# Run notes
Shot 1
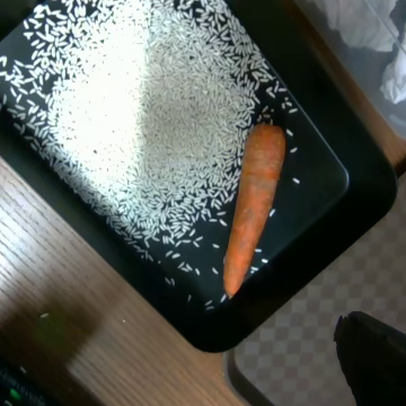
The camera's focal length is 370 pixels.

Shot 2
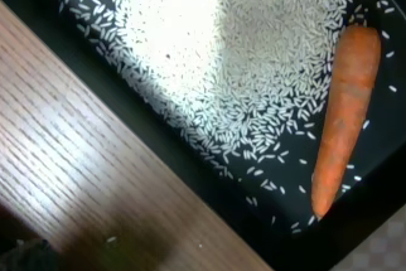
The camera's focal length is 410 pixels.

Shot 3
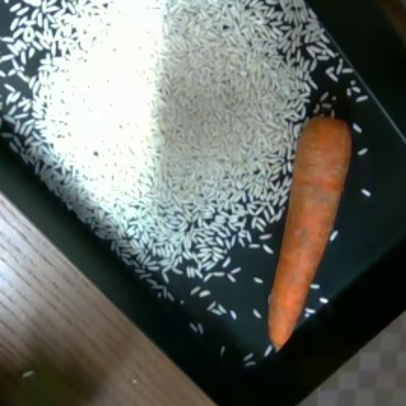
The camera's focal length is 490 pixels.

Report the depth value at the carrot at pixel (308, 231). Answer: 26.0 cm
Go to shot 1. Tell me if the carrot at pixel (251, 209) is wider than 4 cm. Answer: No
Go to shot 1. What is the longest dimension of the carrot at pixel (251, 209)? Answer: 12.3 cm
